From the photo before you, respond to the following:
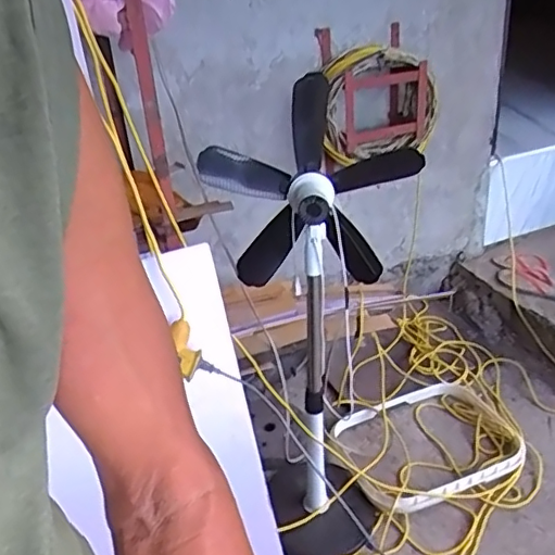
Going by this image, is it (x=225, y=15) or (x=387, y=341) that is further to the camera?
(x=387, y=341)

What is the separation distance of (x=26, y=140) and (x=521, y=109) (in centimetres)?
241.1

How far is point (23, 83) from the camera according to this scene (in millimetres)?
215

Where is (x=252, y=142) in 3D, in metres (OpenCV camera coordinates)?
(-0.063, -0.340, 1.543)

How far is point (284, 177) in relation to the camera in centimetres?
111.0

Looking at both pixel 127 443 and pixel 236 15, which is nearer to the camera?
pixel 127 443

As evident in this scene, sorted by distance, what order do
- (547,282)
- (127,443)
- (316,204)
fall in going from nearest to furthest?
(127,443), (316,204), (547,282)

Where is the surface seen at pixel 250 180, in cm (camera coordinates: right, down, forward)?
(-4.9, -17.6, 111.5)

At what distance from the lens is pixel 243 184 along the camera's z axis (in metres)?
1.127

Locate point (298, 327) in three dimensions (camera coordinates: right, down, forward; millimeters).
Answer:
(46, 111, 1362)

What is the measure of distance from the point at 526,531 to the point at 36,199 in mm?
1459

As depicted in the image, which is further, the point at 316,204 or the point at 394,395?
the point at 394,395

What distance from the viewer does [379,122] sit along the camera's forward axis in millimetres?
1621

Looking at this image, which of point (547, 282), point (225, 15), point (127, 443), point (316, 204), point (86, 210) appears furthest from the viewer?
point (547, 282)

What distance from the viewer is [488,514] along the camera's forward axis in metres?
1.439

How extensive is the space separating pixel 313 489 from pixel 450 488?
319 mm

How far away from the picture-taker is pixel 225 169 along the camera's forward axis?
1.123 m

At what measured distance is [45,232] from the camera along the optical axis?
0.223m

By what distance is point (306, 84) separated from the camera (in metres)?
1.051

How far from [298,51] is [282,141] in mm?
216

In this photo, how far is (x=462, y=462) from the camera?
5.032 feet

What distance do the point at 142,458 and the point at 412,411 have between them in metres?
1.460

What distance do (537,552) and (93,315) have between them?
4.597ft
